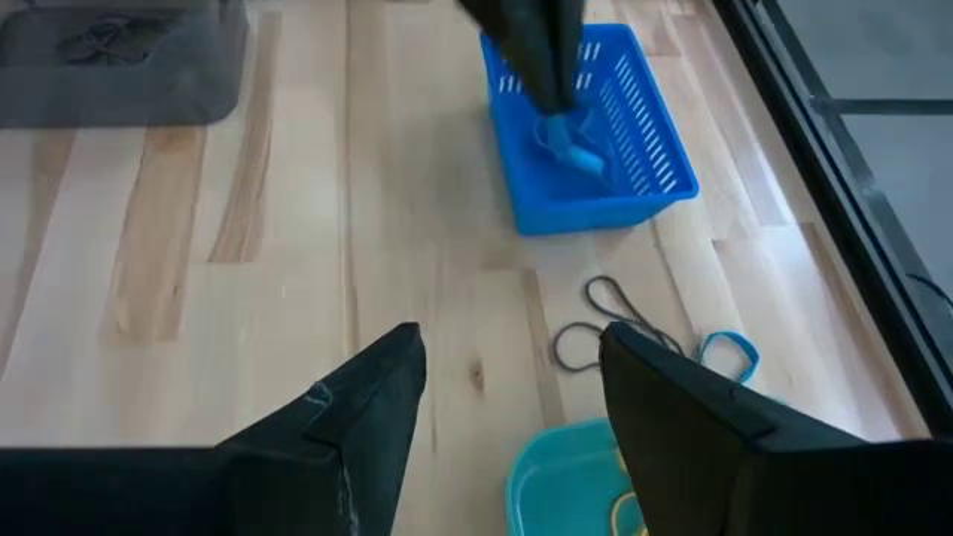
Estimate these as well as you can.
Query: From the TCP, which is closer: the teal basket seen at column 568, row 483 or the blue basket seen at column 630, row 112? Answer in JSON.
Result: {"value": "teal basket"}
